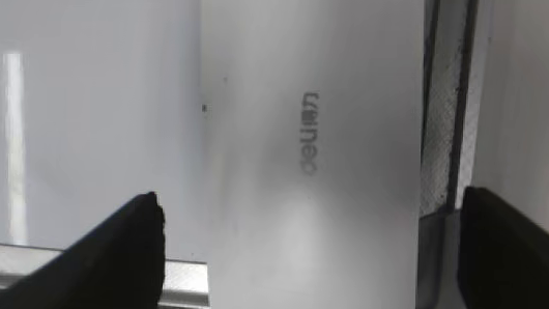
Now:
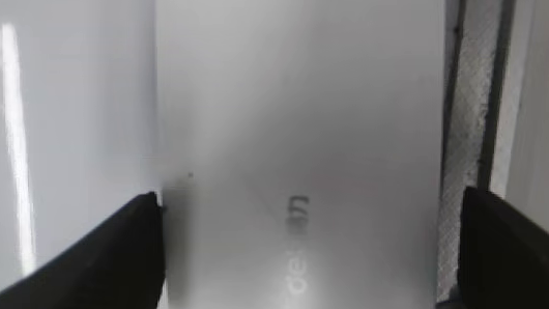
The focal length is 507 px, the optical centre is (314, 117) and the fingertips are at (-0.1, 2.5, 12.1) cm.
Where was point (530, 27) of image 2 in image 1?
out of view
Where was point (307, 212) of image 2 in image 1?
[317, 106]
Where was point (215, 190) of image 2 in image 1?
[244, 92]
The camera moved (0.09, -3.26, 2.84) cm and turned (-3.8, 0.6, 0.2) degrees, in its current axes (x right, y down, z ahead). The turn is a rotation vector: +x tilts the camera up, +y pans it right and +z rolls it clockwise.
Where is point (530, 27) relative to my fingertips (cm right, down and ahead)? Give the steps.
In image 1: out of view, so can't triangulate
Depth ≈ 13.2 cm
Right of the camera = (x − centre x) × depth ÷ focal length = (530 − 314) × 13.2 ÷ 507 = 5.6 cm
Down from the camera = (y − centre y) × depth ÷ focal length = (27 − 117) × 13.2 ÷ 507 = -2.3 cm
Offset = (right, down, depth) − fingertips = (5.6, -2.3, 13.2) − (-0.1, 2.5, 12.1) = (5.7, -4.8, 1.1) cm
Between the fingers? no
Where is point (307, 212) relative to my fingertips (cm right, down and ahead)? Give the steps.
In image 1: (317, 106)
Lens distortion: small
Without the rotation = (317, 106) rotated by (3.8, -0.6, -0.2) degrees = (312, 72)
Parallax in y = 72 − 212 = -140 px
Pixels from centre = 72 − 117 = -45 px
Depth = (focal length × move down − pixels from centre × move ahead) ÷ parallax = (507 × (-3.26) − (-45) × 2.84) ÷ (-140) = (-1652.82 − (-127.8)) ÷ (-140) = -1525.02 ÷ (-140) = 10.9 cm
Right of the camera = (x − centre x) × depth ÷ focal length = (307 − 314) × 10.9 ÷ 507 = -0.2 cm
Down from the camera = (y − centre y) × depth ÷ focal length = (212 − 117) × 10.9 ÷ 507 = 2.0 cm
Offset = (right, down, depth) − fingertips = (-0.2, 2.0, 10.9) − (-0.1, 2.5, 12.1) = (-0.1, -0.5, -1.2) cm
Between the fingers? yes
